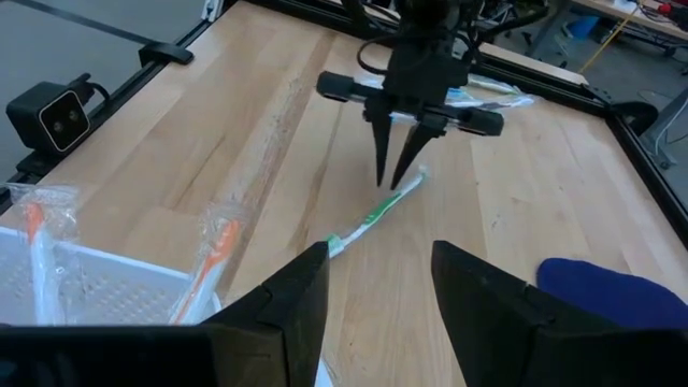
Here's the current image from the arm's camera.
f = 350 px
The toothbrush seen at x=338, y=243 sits 22.0 centimeters from the gripper's fingertips.
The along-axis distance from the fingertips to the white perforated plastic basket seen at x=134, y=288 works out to 6.6 centimeters.
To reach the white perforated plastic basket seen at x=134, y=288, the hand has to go left.
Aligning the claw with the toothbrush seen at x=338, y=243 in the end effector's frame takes 1.8 centimeters to the left and 10.2 centimeters down.
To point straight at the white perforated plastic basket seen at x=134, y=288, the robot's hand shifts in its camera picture down.
